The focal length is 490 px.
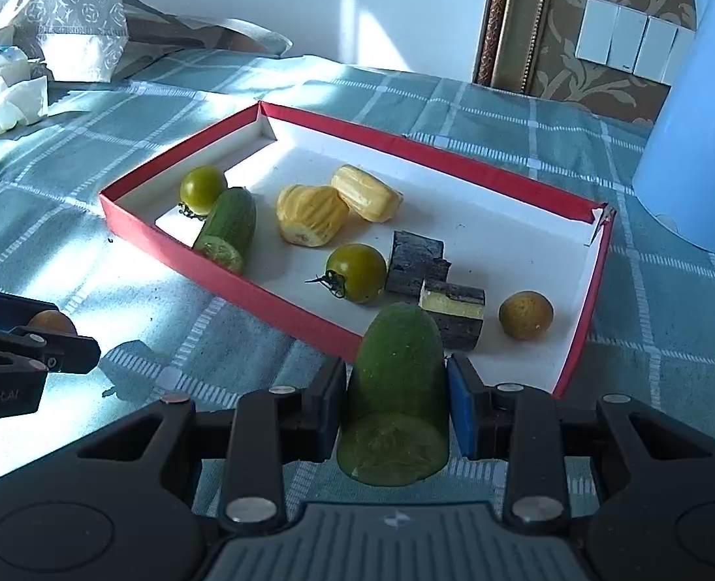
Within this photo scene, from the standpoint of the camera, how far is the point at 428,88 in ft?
1.815

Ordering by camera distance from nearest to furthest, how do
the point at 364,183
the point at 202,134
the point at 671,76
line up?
the point at 364,183 → the point at 202,134 → the point at 671,76

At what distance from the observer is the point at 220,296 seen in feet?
0.939

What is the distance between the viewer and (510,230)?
1.134ft

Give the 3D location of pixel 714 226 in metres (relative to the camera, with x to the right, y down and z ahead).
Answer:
(0.312, -0.050, 0.344)

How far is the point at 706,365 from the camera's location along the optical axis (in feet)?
0.867

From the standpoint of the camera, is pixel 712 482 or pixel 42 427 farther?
pixel 42 427

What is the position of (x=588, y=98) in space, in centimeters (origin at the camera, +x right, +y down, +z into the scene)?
(32.3, -26.6, 59.4)

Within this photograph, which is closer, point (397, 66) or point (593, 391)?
point (593, 391)

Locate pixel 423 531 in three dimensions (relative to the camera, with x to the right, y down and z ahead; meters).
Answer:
(0.008, 0.030, 0.055)

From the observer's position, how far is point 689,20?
470mm

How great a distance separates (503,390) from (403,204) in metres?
0.278

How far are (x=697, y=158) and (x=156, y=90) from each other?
1.883 ft

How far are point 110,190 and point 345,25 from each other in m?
0.559

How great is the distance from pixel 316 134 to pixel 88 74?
348 mm

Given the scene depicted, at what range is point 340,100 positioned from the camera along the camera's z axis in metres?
0.508

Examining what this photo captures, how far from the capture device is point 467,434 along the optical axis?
9.7 centimetres

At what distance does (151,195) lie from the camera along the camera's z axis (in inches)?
13.73

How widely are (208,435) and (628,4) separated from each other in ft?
2.239

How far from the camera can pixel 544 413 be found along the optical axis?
0.083m

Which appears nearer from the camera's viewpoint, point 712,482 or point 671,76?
point 712,482

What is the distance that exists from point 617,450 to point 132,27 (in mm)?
645

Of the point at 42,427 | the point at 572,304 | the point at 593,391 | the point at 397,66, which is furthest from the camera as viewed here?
the point at 397,66
